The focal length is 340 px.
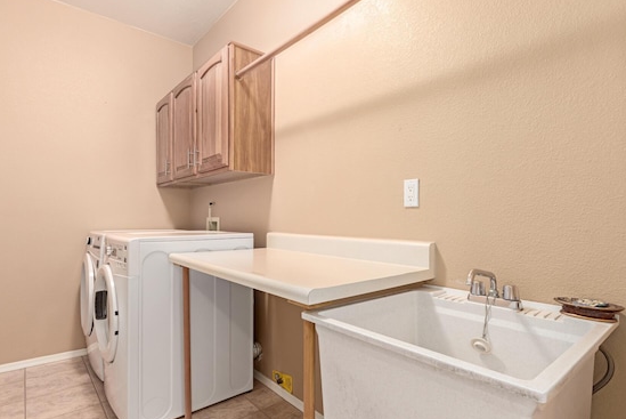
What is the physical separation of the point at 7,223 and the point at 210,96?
5.45ft

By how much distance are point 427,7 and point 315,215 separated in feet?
3.40

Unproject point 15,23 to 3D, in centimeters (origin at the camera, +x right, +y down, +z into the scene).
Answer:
(-205, -128, 238)

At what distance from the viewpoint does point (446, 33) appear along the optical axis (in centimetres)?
124

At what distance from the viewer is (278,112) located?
2047 millimetres

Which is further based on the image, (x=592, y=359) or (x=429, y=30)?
(x=429, y=30)

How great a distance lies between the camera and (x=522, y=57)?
1044 mm

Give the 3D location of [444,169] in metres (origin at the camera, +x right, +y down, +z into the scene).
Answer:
(0.48, -0.15, 1.24)

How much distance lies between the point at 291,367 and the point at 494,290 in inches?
50.0

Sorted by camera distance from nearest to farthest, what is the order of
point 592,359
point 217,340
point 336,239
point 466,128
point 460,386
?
point 460,386
point 592,359
point 466,128
point 336,239
point 217,340

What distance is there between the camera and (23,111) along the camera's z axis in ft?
7.88

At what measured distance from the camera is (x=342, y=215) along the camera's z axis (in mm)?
1642

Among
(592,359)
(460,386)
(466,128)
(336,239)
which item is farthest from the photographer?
(336,239)

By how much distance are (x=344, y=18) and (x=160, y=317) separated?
171cm

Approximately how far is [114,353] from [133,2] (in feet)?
7.77

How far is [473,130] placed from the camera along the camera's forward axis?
3.80ft

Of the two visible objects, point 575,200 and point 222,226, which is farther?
point 222,226

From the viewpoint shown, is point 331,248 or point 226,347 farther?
point 226,347

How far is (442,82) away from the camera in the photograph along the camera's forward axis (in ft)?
4.10

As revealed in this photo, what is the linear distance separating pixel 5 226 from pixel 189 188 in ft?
4.27

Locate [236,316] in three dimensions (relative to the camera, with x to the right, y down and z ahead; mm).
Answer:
(-435, 612, 1939)

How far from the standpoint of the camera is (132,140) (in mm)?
2857

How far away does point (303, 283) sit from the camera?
95 centimetres
